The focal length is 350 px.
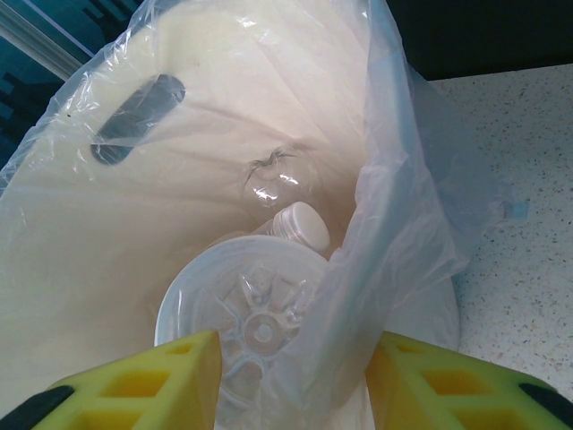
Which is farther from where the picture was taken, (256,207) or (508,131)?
(508,131)

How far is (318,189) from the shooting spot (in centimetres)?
28.4

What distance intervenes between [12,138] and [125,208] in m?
0.589

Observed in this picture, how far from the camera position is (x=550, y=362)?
0.284 meters

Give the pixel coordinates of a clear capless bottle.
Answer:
(255,327)

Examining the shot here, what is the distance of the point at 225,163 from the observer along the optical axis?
301mm

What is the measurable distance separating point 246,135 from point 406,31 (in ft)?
0.882

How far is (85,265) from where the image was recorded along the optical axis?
0.841 ft

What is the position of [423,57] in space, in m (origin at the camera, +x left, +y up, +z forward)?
(-0.172, 0.204, 0.442)

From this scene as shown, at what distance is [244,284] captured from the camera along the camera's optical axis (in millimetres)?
120

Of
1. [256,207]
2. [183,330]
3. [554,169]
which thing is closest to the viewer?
[183,330]

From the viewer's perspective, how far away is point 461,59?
42.8 cm

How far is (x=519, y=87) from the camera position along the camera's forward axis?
396 mm

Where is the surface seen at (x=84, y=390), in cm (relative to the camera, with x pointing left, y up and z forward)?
(3.6, -3.0, 6.2)

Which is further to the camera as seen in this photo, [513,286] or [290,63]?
[513,286]

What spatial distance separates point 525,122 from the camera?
376mm

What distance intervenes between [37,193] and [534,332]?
404mm

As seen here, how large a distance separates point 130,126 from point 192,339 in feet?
0.723
